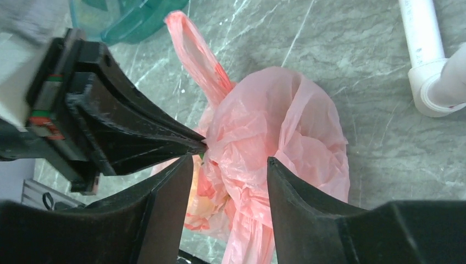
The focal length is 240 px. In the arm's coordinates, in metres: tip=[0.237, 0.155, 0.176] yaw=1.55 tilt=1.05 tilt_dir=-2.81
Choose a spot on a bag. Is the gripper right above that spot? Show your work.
Bag: at (269, 117)
Going straight down, the gripper lands at: (258, 158)
Gap right in the image ≈ 0.001 m
Gap up in the image ≈ 0.034 m
Image right, in the arm's axes = (cos(yaw), sin(yaw)) = (cos(1.55), sin(1.55)) = (0.021, 1.000)
Image up, in the arm's axes = (-sin(yaw), cos(yaw)) = (-1.000, 0.021)
Move = gap right × image right + gap up × image up = 0.001 × (0.021, 1.000) + 0.034 × (-1.000, 0.021) = (-0.034, 0.002) m
New position = tip + move = (0.237, 0.155) + (-0.034, 0.002) = (0.203, 0.157) m
Distance to move = √((-0.034)² + 0.002²) = 0.034 m
Lined up (within 0.02 m)? 0.034 ≥ 0.02, so no
